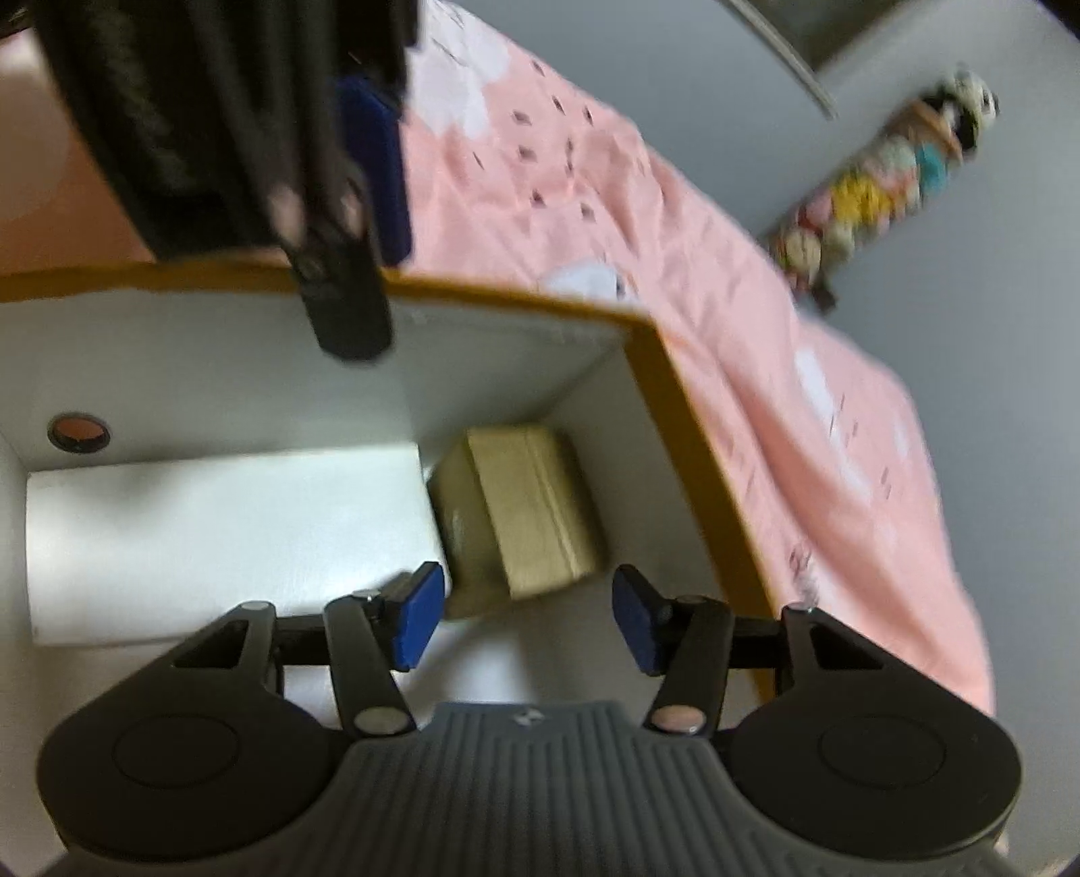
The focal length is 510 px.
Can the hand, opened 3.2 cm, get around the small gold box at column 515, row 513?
no
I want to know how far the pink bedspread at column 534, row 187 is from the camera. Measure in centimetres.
Approximately 33.4 cm.
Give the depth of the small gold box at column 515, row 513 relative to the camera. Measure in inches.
6.5 in or so.
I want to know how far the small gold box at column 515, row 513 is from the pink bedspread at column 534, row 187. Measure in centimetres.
~27.3 cm
